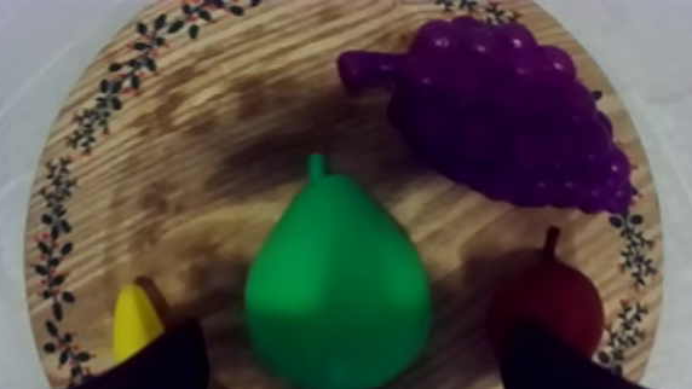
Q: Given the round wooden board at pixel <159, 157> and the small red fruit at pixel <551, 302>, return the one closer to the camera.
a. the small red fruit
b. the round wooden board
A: a
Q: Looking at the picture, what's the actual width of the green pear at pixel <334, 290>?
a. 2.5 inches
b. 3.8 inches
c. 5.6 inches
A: a
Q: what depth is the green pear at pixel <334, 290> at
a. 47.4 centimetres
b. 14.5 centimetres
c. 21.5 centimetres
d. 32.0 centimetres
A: b
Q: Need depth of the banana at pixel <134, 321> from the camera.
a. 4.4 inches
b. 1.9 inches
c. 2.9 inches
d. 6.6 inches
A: d
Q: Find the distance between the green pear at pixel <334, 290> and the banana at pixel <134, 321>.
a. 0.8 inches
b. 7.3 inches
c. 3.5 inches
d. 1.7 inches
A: c
